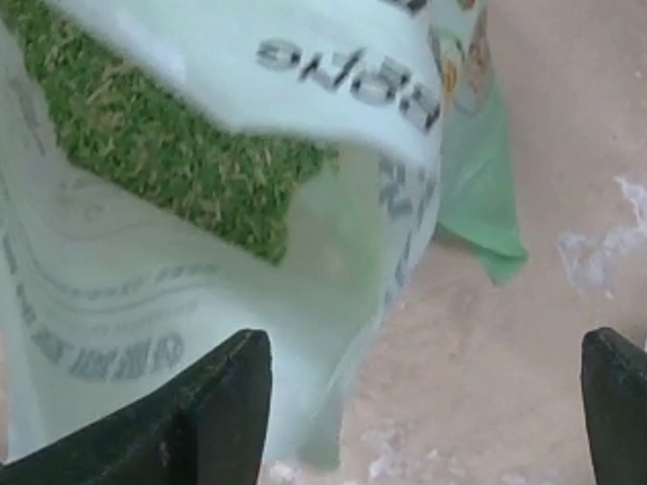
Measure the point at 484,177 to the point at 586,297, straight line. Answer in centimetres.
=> 7.4 centimetres.
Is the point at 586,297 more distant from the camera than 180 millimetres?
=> Yes.
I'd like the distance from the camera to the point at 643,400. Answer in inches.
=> 4.0 inches.
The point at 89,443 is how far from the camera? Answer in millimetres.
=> 97 millimetres.
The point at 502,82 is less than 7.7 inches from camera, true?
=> No.
